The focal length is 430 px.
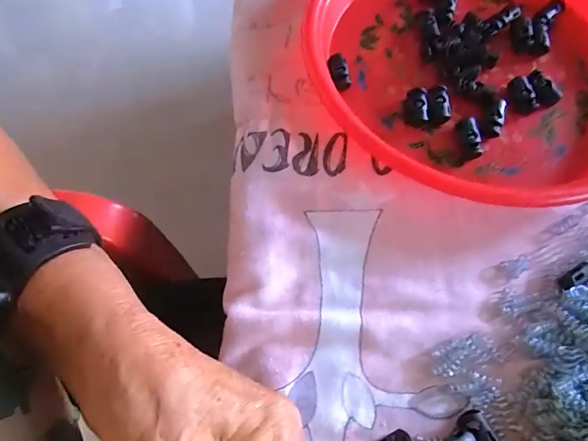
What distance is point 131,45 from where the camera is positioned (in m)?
1.597

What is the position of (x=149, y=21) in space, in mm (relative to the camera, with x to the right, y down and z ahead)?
(-513, -704, 1516)

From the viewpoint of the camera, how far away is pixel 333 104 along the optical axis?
27.9cm

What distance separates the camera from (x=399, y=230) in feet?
0.886

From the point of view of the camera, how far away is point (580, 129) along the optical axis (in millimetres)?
303

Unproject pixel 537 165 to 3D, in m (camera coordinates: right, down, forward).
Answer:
(0.164, -0.037, 0.288)

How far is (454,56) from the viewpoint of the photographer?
31.3cm

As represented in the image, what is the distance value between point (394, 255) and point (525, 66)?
7.45 inches

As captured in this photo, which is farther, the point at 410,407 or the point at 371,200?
the point at 371,200

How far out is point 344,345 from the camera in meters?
0.240

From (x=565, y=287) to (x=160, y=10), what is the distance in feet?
5.214

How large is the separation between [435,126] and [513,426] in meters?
0.189

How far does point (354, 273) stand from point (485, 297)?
7.8cm

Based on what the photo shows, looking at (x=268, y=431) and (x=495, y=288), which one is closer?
(x=268, y=431)

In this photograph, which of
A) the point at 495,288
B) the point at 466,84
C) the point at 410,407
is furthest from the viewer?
the point at 466,84

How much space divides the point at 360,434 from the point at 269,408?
7.3cm

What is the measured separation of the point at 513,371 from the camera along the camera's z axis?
23.4 centimetres

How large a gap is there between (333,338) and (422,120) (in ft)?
0.529

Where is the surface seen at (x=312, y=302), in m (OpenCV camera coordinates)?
(0.011, 0.048, 0.250)

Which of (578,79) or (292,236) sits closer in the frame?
(292,236)

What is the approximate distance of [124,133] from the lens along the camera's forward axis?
1205 mm

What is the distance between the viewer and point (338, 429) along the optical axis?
22.1cm

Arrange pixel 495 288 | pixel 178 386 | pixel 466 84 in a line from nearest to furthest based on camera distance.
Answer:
1. pixel 178 386
2. pixel 495 288
3. pixel 466 84
